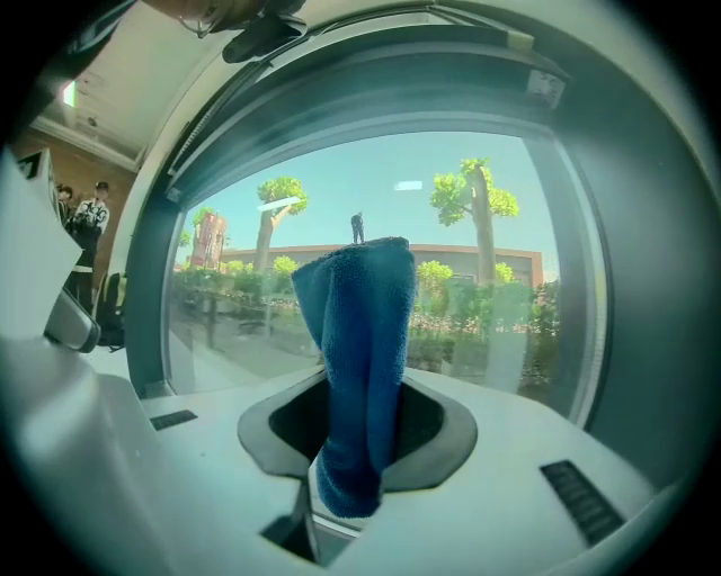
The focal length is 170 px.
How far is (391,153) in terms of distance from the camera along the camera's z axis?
0.203 metres

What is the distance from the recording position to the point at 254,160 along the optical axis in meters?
0.236

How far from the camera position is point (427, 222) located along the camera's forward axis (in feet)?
0.652

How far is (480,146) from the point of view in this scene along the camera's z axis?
162 mm

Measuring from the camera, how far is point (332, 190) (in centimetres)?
23.8

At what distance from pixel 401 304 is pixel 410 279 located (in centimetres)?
1.2

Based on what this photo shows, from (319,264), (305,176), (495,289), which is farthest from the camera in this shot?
(305,176)

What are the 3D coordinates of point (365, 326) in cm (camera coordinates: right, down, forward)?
(0.2, 1.9, 7.4)

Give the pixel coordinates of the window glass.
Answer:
(451, 280)

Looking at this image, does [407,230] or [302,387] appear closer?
[302,387]

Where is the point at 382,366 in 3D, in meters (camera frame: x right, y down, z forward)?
(0.009, 0.036, 0.070)

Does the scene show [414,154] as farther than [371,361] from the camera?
Yes

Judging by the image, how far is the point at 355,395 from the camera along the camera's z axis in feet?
0.235

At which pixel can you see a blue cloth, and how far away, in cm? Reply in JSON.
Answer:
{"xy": [364, 360], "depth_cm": 7.2}

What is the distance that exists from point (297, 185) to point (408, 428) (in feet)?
1.088

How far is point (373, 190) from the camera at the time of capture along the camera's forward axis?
21.9 cm

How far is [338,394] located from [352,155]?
0.288 meters

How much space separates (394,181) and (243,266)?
31.1cm

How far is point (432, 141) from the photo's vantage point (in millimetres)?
181
